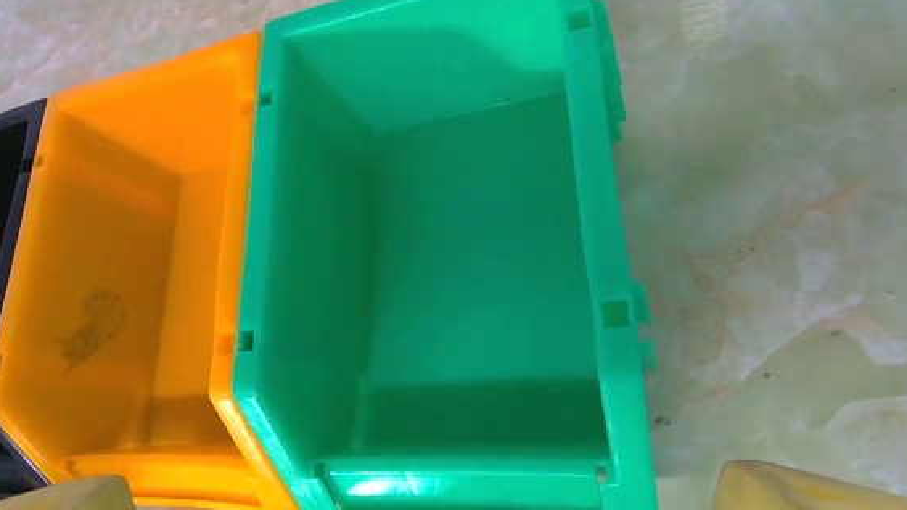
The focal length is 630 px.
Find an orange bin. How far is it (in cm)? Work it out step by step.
Location: (111, 361)
Edges: (108, 79), (144, 502)
Span in pixels = √((144 − 108)² + (502 − 79)²) = 425 px
Real span ≈ 18.2 cm
Depth = focal length × real span ÷ span in pixels = 630 × 18.2 ÷ 425 = 27.0 cm
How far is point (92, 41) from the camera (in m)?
0.424
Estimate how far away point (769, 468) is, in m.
0.085
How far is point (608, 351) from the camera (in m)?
0.158
